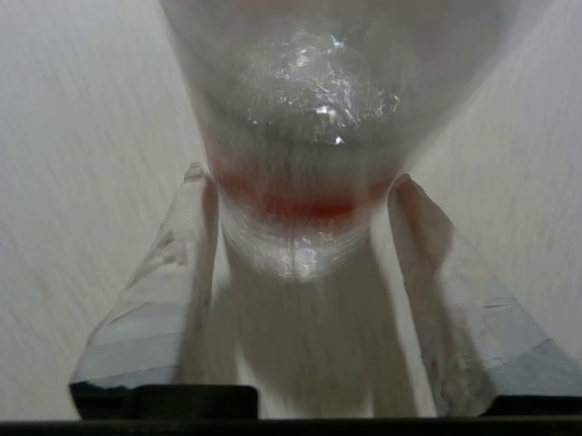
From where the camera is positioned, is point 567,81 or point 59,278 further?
point 567,81

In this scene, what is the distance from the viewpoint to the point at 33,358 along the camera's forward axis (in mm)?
136

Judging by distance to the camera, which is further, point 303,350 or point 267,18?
point 267,18

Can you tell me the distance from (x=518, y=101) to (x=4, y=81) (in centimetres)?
23.3

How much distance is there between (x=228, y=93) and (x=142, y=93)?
0.129 ft

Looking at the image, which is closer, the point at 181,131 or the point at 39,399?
the point at 39,399

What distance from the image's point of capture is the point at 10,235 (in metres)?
0.150

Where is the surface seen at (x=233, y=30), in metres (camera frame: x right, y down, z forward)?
(-0.027, -0.089, 0.182)

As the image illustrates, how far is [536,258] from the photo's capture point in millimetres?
154

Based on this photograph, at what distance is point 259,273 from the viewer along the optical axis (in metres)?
0.149

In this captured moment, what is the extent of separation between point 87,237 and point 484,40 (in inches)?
7.71

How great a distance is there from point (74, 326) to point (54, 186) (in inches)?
2.31

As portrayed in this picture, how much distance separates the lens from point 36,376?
134 mm

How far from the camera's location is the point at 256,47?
0.180m

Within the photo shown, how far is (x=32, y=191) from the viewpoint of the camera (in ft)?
0.511

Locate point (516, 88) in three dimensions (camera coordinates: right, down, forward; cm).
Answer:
(10.1, -5.8, 17.7)

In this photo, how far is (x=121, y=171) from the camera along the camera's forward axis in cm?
16.0

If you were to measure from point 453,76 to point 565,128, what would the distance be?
0.053 m

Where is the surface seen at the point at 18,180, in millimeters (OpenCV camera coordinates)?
(-115, -16, 157)

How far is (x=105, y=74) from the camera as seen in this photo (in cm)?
17.5

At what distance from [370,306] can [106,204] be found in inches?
4.44
